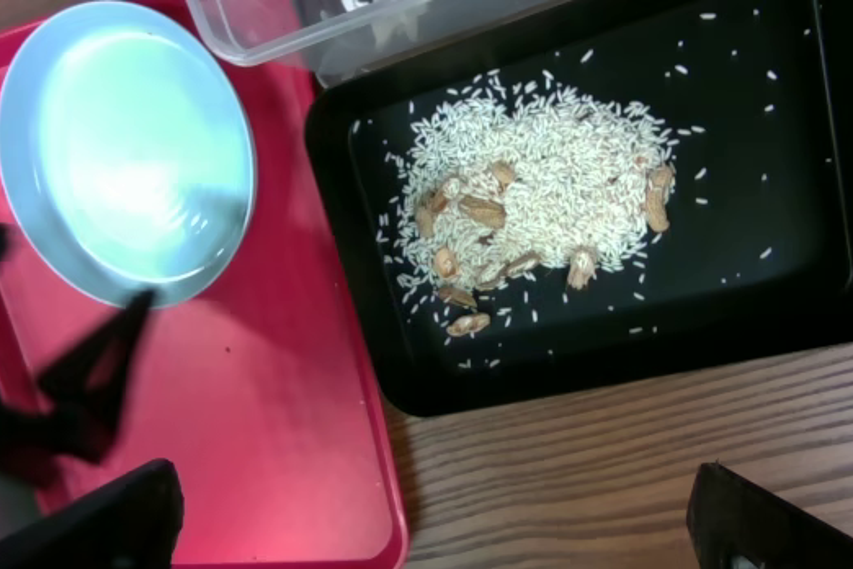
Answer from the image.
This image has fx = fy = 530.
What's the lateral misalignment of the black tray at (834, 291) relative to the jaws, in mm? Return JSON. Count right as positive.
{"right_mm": 211}

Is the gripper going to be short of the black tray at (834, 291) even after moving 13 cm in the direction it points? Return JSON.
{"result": true}

